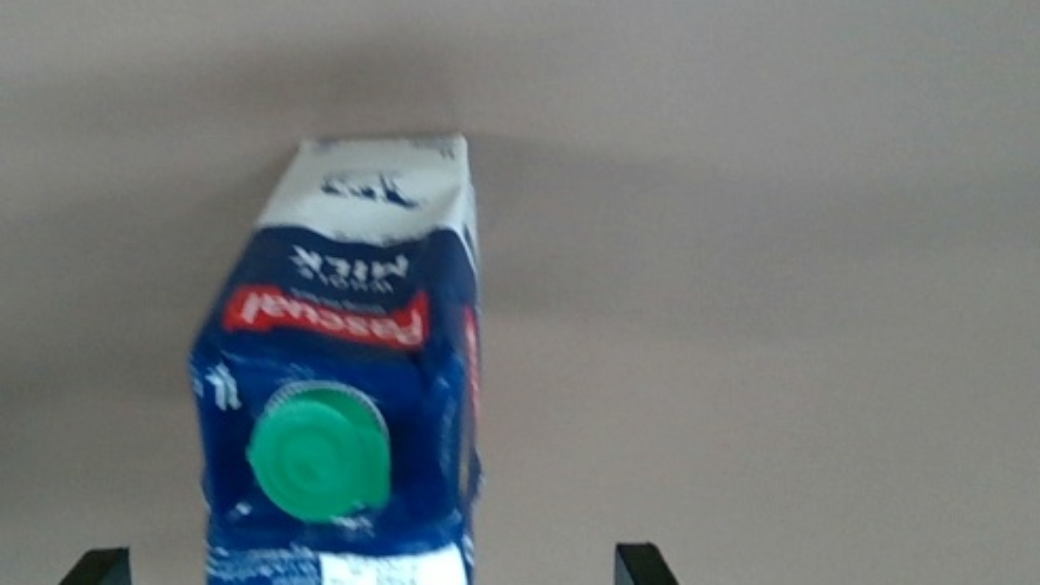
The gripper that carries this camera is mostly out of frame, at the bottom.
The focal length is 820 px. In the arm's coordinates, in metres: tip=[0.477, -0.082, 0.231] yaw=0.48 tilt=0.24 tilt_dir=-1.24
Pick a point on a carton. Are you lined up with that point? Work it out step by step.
Carton: pixel (343, 387)
Where the gripper would land: (384, 466)
Error right in the picture ~ -0.011 m
Error up in the picture ~ 0.014 m
Picture right, in the arm's axes = (cos(yaw), sin(yaw)) = (cos(0.48), sin(0.48)) = (0.887, 0.462)
Picture up, in the arm's axes = (-sin(yaw), cos(yaw)) = (-0.462, 0.887)
Move = error right * picture right + error up * picture up = -0.011 * (0.887, 0.462) + 0.014 * (-0.462, 0.887) = (-0.016, 0.007) m
New position = tip + move = (0.477, -0.082) + (-0.016, 0.007) = (0.461, -0.075) m
Length of the move = sqrt((-0.016)**2 + 0.007**2) = 0.017 m
Lined up (within 0.02 m)? 0.017 < 0.02, so yes
